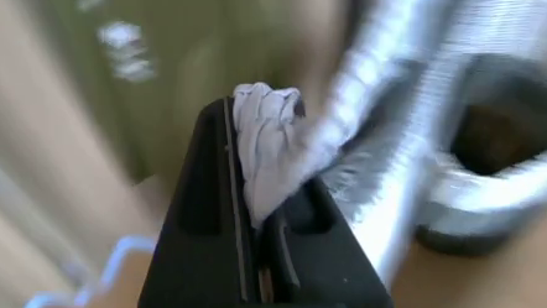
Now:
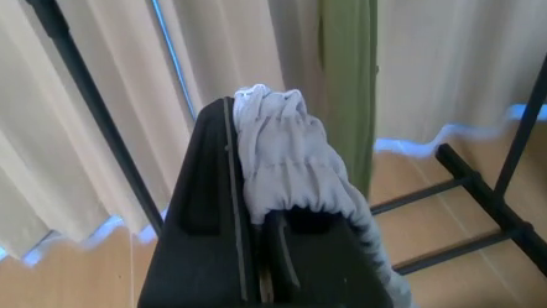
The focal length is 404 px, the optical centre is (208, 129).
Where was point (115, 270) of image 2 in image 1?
out of view
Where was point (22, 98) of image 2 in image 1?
out of view
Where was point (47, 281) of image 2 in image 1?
out of view
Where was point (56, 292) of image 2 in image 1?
out of view
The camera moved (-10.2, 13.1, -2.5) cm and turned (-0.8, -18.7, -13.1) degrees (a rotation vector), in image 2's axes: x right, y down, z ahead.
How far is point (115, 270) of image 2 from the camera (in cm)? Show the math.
In image 1: out of view, so can't triangulate
Depth by eye ≈ 109.7 cm
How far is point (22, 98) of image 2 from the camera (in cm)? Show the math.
In image 1: out of view, so can't triangulate
Depth by eye ≈ 86.5 cm
